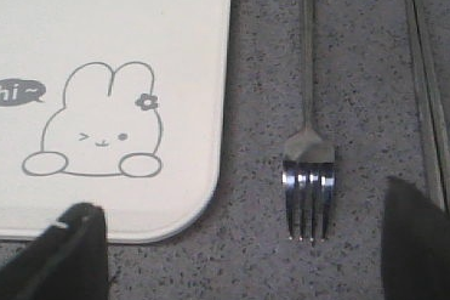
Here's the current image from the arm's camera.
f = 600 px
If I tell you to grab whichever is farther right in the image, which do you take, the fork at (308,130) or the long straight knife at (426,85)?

the long straight knife

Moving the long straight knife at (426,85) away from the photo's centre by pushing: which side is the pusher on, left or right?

left

